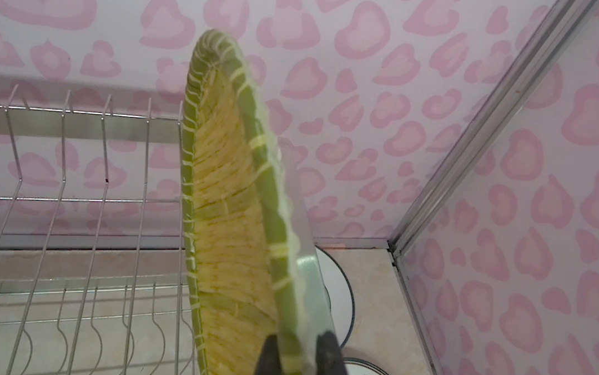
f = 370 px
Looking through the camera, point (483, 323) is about 24.4 inches away.
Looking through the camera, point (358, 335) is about 25.3 inches away.
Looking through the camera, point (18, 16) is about 14.6 inches away.
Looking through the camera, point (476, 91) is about 21.6 inches away.
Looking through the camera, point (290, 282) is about 3.0 inches away.
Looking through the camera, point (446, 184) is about 26.0 inches away.
